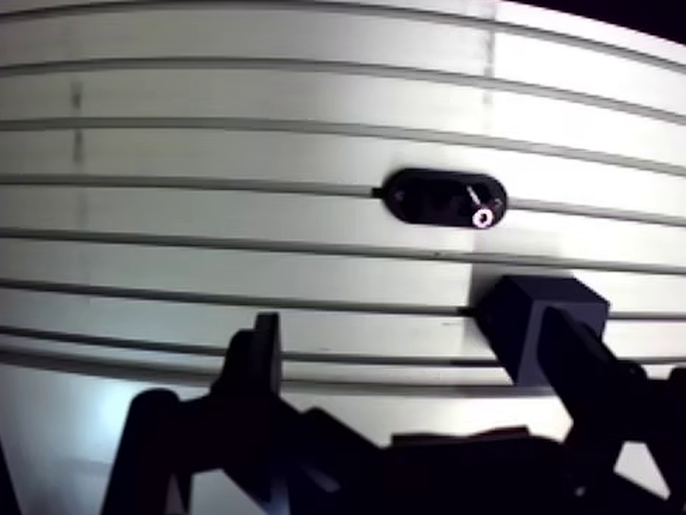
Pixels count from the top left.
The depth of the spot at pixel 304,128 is 43.1 centimetres.
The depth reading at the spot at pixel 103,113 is 41.0 centimetres.
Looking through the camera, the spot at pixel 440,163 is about 44.0 centimetres away.
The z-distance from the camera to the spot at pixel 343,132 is 43.1 centimetres.
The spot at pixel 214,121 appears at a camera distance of 42.5 centimetres.
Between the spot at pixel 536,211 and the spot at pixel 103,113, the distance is 38.3 centimetres.
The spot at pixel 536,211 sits 45.6 centimetres from the camera.
